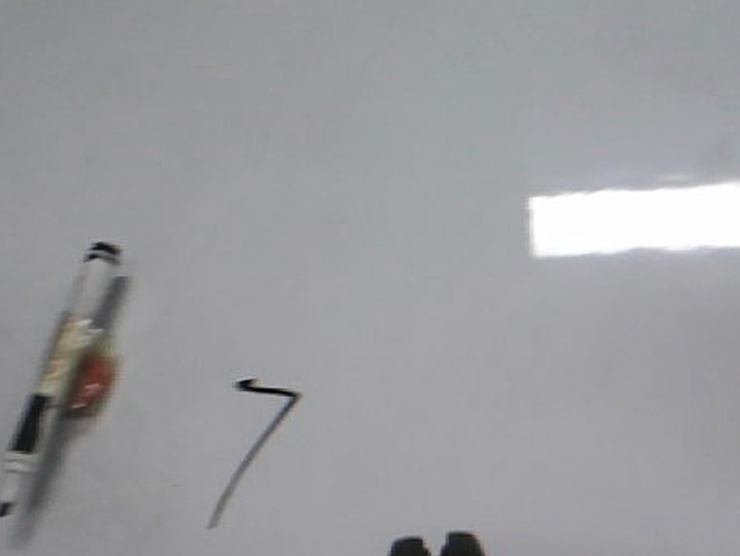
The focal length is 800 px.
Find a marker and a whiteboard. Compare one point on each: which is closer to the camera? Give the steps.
Marker: at (101, 283), depth ~ 40.1 cm
Whiteboard: at (693, 448), depth ~ 31.6 cm
Compare the depths: 31.6 < 40.1
Closer: whiteboard
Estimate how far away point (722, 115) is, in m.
0.35
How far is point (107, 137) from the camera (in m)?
0.46
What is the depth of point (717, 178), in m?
0.34
